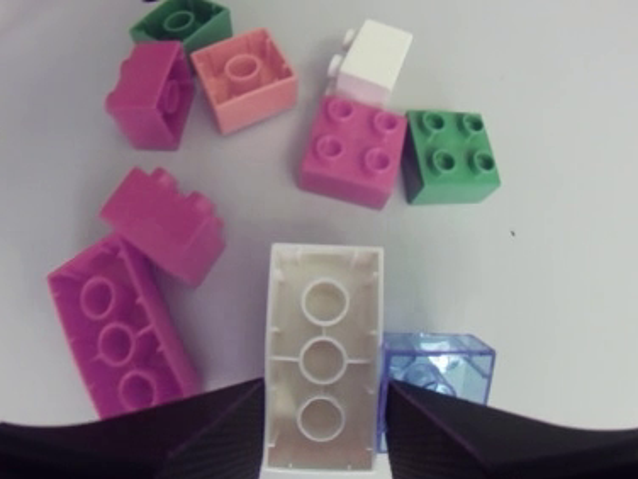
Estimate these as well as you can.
Would the green brick @ (189, 22) have to move leftward in the image to sit directly above or below the square pink brick @ (358, 133)?
Options: yes | no
Answer: no
If the frame were rotated by one half-turn, where would the square pink brick @ (358, 133) sit relative to the green brick @ (189, 22), right or left?
Options: right | left
Answer: left
